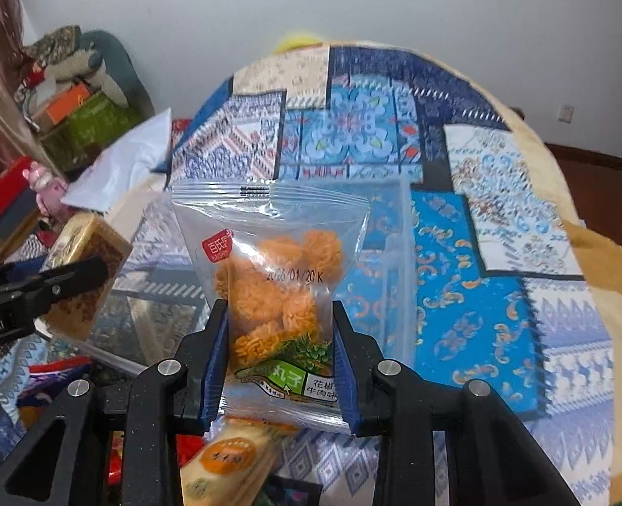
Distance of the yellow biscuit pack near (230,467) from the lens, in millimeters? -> Its depth is about 130 mm.
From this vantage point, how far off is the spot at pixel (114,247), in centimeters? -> 16.1 cm from the camera.
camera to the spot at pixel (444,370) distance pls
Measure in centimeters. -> Somewhere near 18.2 cm.
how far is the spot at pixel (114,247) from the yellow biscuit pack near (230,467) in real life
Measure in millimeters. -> Around 146 mm, point to point.
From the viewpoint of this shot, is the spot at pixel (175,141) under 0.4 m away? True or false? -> False
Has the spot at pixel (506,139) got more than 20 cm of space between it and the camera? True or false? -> True
